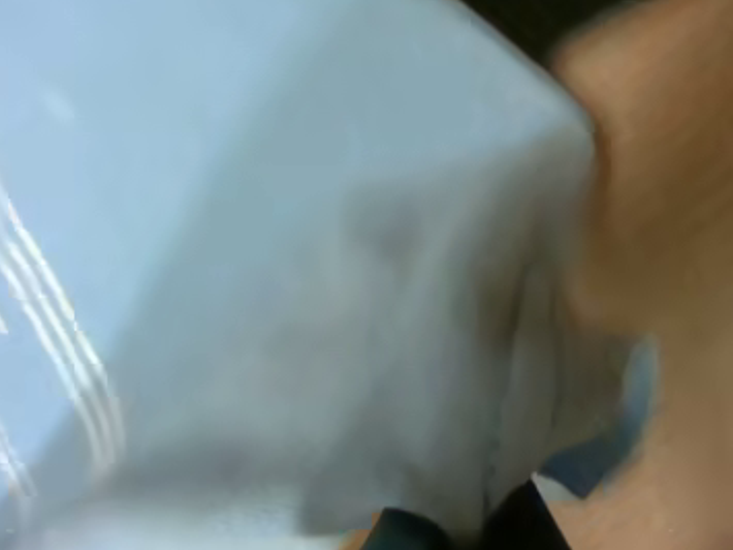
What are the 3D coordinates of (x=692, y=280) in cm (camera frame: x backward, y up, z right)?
(-20.6, -0.2, 10.6)

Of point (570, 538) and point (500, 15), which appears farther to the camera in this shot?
point (570, 538)

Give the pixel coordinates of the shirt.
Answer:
[182,240]

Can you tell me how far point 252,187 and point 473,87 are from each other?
75mm

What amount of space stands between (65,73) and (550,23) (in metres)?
0.165

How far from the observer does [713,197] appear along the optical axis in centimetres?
19.7

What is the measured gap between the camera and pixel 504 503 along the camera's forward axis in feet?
0.239

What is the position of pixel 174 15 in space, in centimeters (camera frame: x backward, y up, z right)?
(-22.3, 8.4, -6.1)

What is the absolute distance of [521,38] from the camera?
198mm

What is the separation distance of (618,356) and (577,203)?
5.6 centimetres

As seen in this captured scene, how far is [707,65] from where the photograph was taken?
186 millimetres

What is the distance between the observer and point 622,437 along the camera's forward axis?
231mm

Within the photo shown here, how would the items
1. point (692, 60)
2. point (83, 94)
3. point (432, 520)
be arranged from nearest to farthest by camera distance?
point (432, 520) → point (692, 60) → point (83, 94)

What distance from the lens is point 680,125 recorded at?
0.194 m

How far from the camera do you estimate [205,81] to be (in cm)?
21.9

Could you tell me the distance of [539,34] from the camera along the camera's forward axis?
196mm

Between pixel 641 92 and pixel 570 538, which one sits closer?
pixel 641 92

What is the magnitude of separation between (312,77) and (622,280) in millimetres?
119
